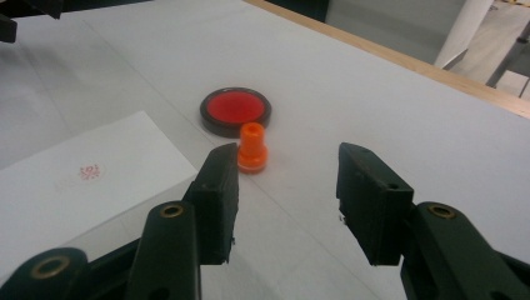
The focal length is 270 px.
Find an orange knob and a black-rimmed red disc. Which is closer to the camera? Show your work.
Orange knob: at (253, 154), depth ≈ 20.8 cm
Black-rimmed red disc: at (234, 106), depth ≈ 26.5 cm
Compare the depths: 20.8 < 26.5
Closer to the camera: orange knob
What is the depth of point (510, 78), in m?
1.69
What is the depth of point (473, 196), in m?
0.21
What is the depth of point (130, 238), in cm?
17.3
